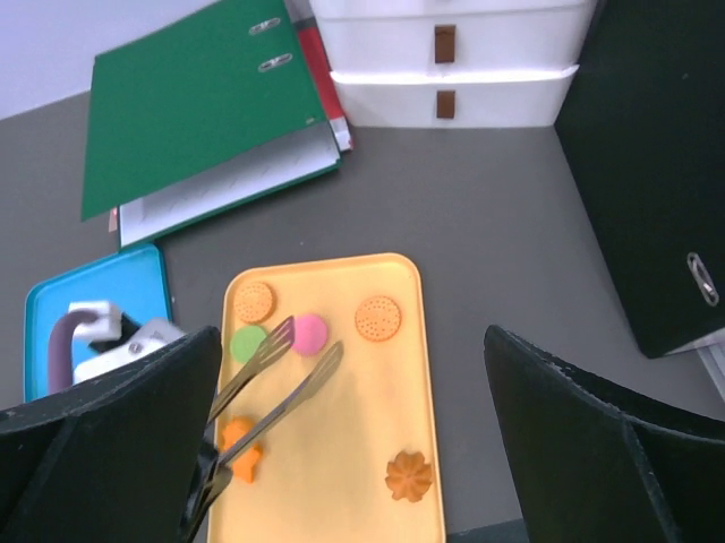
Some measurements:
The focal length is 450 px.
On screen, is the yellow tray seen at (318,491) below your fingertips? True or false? true
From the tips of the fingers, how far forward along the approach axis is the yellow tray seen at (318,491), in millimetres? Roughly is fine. approximately 32 mm
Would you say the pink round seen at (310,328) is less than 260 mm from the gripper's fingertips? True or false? false
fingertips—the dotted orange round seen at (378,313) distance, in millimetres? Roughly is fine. approximately 322 mm
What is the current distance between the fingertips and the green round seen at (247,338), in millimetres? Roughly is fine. approximately 359 mm
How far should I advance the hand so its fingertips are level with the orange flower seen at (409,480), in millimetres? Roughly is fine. approximately 34 mm
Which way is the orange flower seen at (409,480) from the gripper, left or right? right
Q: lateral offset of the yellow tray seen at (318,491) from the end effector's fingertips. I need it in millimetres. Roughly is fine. 38 mm to the left
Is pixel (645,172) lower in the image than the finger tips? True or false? false
